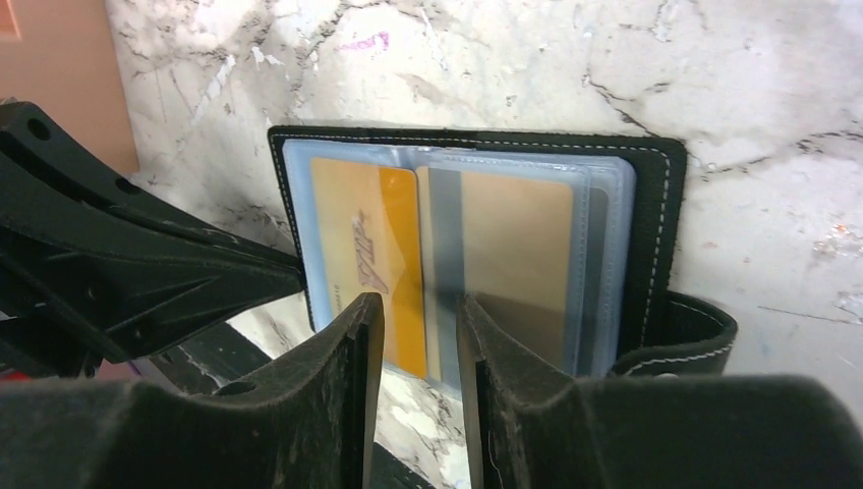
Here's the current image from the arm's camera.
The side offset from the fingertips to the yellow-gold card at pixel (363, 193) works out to 0.8 in left.
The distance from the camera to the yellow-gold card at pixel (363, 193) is 6.5 in.
